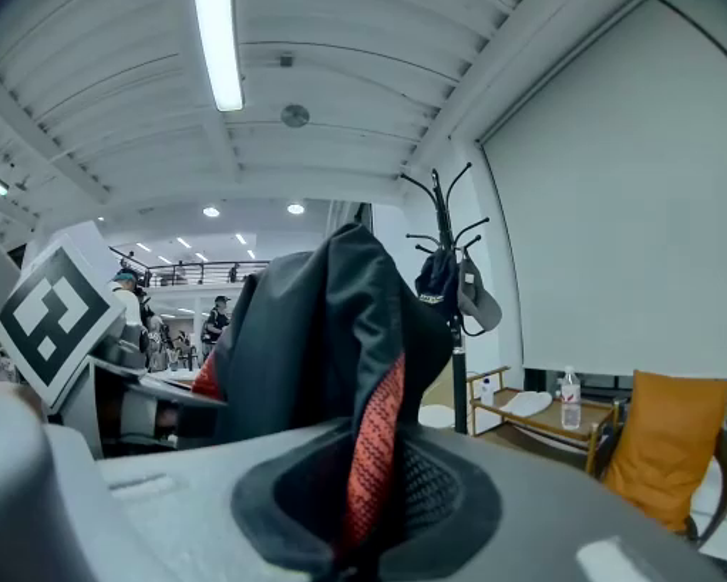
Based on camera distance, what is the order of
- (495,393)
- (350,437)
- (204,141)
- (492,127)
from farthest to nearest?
(204,141)
(492,127)
(495,393)
(350,437)

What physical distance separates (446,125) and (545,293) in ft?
5.20

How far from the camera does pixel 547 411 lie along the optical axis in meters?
0.67

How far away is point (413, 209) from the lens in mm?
2413

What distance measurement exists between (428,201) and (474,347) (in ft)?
4.93

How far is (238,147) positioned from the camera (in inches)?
72.82

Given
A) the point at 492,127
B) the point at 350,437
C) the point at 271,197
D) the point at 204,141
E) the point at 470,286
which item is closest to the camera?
the point at 350,437

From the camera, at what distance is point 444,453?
62 mm

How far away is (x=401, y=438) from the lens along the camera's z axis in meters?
0.08

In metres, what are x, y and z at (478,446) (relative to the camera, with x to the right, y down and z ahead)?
(0.045, 0.060, 0.064)

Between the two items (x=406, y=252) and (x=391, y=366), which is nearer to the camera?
(x=391, y=366)

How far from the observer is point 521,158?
3.903 ft

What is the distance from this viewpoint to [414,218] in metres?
2.39

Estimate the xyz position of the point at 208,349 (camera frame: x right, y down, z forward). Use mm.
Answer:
(-2644, 936, 3125)

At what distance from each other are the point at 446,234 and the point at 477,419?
3.383ft

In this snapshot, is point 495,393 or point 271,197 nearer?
point 495,393

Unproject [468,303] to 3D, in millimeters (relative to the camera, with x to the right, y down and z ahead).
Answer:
(346, 38, 660)

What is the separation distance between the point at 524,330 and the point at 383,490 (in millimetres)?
1581

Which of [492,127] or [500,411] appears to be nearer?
[500,411]

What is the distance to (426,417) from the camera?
127.9cm

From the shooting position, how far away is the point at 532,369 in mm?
1126
